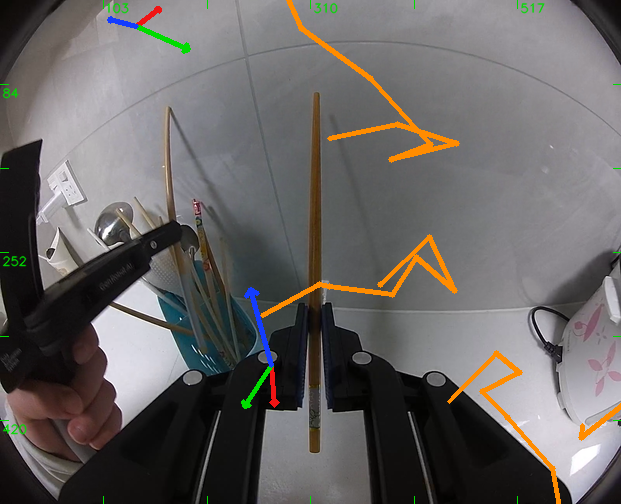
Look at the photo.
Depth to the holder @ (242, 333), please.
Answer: That's 25.5 cm.
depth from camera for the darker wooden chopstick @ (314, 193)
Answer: 13.4 cm or so.
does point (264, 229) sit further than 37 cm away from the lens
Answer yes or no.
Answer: No
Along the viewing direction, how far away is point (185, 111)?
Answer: Looks like 16.9 cm.
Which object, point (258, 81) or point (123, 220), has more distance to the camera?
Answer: I think point (123, 220).
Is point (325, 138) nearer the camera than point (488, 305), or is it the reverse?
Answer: Point (325, 138), by the look of it.
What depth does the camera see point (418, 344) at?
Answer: The camera is 30.6 cm from point (418, 344).
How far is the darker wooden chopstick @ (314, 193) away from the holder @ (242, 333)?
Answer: roughly 19.4 cm
